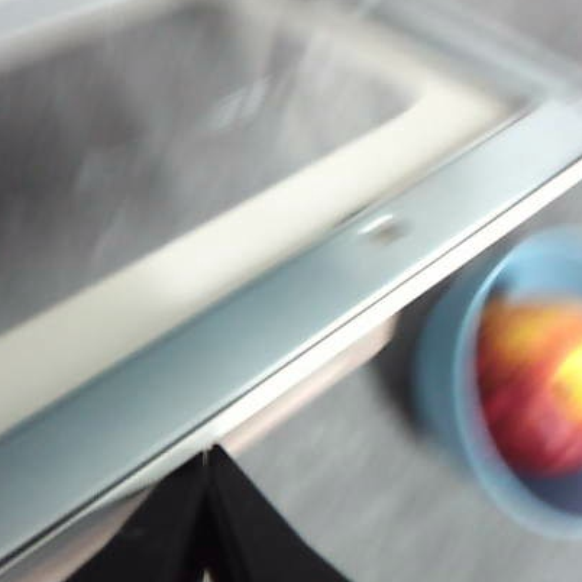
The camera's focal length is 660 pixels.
Scanning this image right to left, as in Arabic, would you reach the apple before or after the centre?
before
Would panning the wrist camera slightly left bring the apple nearer the image centre?
no
